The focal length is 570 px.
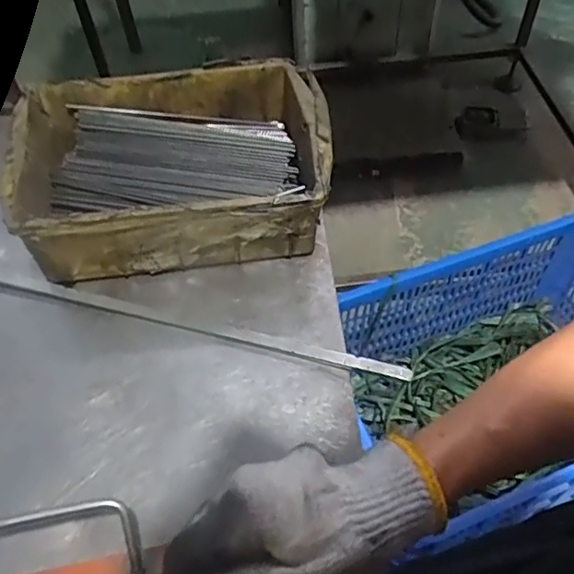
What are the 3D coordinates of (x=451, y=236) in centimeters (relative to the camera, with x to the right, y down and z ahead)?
(39.9, -12.3, 139.0)

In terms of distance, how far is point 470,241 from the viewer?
142.4 cm

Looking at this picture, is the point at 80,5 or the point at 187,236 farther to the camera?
the point at 80,5

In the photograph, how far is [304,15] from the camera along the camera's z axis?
4.999ft

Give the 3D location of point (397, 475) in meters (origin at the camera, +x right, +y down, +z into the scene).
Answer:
(0.057, 0.097, 0.289)

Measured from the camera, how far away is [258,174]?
0.513m

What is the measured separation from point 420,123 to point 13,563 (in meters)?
1.362

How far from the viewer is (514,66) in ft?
5.060

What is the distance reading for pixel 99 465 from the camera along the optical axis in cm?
38.6

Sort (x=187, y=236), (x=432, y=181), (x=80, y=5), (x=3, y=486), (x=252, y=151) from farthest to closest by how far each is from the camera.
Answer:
(x=432, y=181)
(x=80, y=5)
(x=252, y=151)
(x=187, y=236)
(x=3, y=486)

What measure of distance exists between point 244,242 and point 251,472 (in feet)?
0.730

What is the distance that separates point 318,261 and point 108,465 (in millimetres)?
229

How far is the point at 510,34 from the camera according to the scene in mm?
1816

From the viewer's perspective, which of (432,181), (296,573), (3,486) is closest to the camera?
(296,573)

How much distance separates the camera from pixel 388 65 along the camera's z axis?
1603 millimetres

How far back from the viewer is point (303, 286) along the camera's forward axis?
0.477 m

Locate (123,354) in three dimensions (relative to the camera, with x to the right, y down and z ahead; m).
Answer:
(-0.124, 0.051, 0.434)

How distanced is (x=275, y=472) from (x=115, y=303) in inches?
9.05

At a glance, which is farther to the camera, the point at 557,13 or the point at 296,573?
the point at 557,13

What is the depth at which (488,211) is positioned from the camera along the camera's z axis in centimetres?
141.1

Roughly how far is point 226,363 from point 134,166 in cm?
20.7

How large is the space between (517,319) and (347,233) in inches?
17.19

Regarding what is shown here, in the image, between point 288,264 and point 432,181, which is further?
point 432,181
